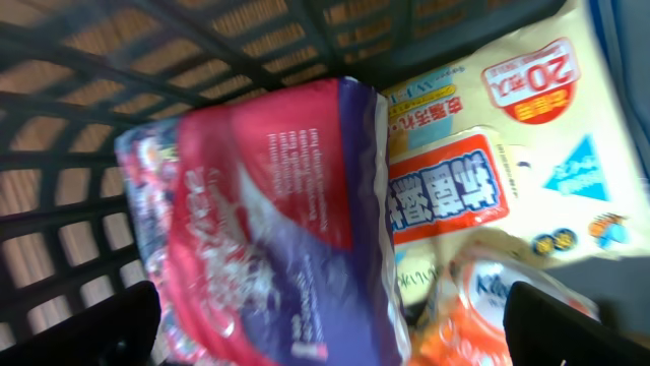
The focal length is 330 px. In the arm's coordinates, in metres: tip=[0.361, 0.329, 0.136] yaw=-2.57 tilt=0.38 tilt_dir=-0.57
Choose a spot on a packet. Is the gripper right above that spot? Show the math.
Packet: at (256, 174)
Where the gripper would land: (337, 262)
Gap right in the image ≈ -0.033 m
Gap up in the image ≈ 0.033 m
Image right, in the arm's axes = (cos(yaw), sin(yaw)) = (cos(-2.57), sin(-2.57)) = (-0.841, -0.541)
Image up, in the arm's axes = (-sin(yaw), cos(yaw)) = (0.541, -0.841)
Move = gap right * image right + gap up * image up = -0.033 * (-0.841, -0.541) + 0.033 * (0.541, -0.841) = (0.046, -0.010) m
Goal = tip + move = (0.361, 0.329) + (0.046, -0.010) = (0.407, 0.319) m
Distance to move = sqrt(0.046^2 + (-0.010)^2) = 0.047 m
Lined up (within 0.02 m)? 0.047 >= 0.02, so no
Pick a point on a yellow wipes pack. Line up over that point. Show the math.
Yellow wipes pack: at (513, 156)
Where the gripper would land: (337, 262)
Gap right in the image ≈ 0.079 m
Gap up in the image ≈ 0.041 m
Image right, in the arm's axes = (cos(yaw), sin(yaw)) = (cos(-2.57), sin(-2.57)) = (-0.841, -0.541)
Image up, in the arm's axes = (-sin(yaw), cos(yaw)) = (0.541, -0.841)
Move = gap right * image right + gap up * image up = 0.079 * (-0.841, -0.541) + 0.041 * (0.541, -0.841) = (-0.044, -0.077) m
Goal = tip + move = (0.361, 0.329) + (-0.044, -0.077) = (0.317, 0.252) m
Distance to move = sqrt((-0.044)^2 + (-0.077)^2) = 0.089 m
Lined up before the move (within 0.02 m)? 0.089 >= 0.02, so no
